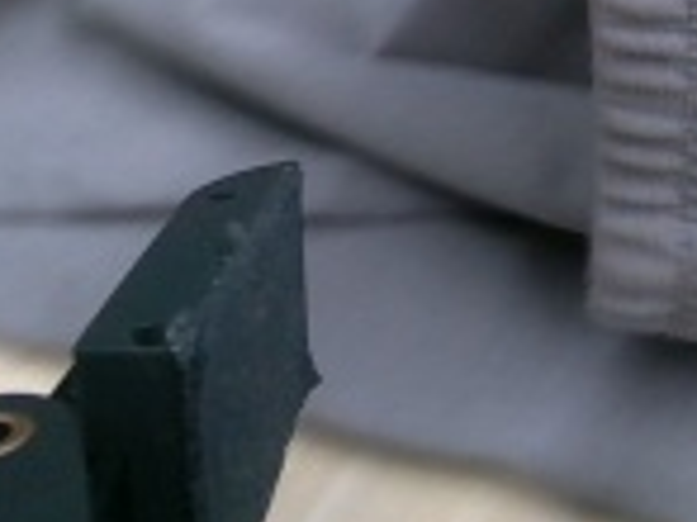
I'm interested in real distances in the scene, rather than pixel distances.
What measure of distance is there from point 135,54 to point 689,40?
12.6 cm

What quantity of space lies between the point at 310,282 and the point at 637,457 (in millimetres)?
63

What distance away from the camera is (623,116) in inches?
5.27

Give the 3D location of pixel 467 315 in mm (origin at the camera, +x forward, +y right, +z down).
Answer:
(180, 21, 9)

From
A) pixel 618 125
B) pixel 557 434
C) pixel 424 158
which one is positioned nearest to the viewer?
pixel 618 125

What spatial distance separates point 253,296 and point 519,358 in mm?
97

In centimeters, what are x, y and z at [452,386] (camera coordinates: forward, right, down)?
(17.2, 1.8, 2.1)

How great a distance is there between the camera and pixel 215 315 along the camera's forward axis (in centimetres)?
7.7

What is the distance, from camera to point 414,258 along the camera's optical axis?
0.187m

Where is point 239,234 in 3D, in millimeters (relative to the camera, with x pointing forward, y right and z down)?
(87, -9, -2)

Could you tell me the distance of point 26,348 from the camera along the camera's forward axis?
17.4 centimetres

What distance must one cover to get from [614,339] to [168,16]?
0.113 metres

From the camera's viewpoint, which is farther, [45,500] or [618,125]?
[618,125]

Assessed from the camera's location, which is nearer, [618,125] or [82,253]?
[618,125]

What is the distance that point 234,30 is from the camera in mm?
216

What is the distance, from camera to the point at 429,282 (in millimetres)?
184

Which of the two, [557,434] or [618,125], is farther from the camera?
[557,434]

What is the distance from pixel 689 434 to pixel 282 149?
0.092 meters

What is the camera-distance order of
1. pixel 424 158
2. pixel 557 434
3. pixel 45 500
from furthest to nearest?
pixel 424 158 → pixel 557 434 → pixel 45 500

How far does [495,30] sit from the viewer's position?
0.676 ft

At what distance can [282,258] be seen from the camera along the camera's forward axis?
0.317 ft

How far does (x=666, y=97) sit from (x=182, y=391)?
0.279 feet

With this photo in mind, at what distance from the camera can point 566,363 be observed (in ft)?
0.575
